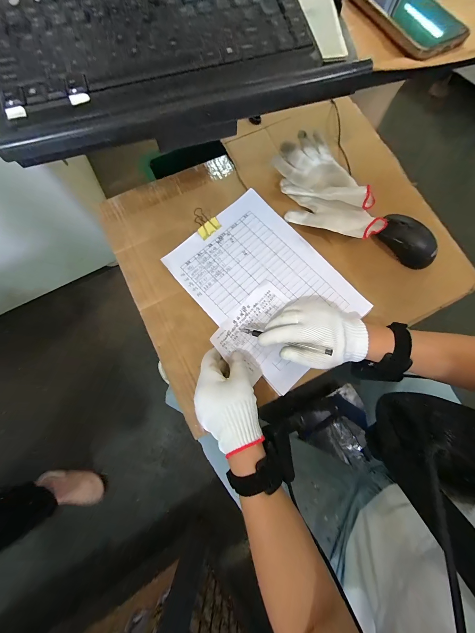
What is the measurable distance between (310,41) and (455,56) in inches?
6.83

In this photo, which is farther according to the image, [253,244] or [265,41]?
[253,244]

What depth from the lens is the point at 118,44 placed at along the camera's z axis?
227 millimetres

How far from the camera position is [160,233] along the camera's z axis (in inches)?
16.49

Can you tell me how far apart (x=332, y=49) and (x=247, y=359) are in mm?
385

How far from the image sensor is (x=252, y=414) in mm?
288

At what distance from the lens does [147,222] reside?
418mm

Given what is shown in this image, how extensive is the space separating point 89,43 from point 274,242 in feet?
1.008

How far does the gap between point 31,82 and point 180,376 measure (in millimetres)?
367

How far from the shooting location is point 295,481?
43.0cm

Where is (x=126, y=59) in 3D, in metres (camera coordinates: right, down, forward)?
(-0.107, -0.248, 0.226)

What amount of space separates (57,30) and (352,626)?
656 millimetres

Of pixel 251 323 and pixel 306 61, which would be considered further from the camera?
pixel 251 323

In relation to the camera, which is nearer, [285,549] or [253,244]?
[285,549]

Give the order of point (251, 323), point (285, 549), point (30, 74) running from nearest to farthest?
point (30, 74)
point (285, 549)
point (251, 323)

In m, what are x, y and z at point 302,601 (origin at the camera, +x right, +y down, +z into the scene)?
(0.068, 0.300, 0.246)

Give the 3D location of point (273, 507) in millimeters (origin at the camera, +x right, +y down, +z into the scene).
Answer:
(42, 225, 276)

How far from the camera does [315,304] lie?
0.347m

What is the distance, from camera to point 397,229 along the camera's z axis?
0.398 m

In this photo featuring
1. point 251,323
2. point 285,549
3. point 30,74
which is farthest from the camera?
point 251,323

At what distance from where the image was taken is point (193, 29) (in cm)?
23.3

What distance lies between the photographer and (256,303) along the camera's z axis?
391mm

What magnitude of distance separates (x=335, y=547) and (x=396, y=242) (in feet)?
1.638
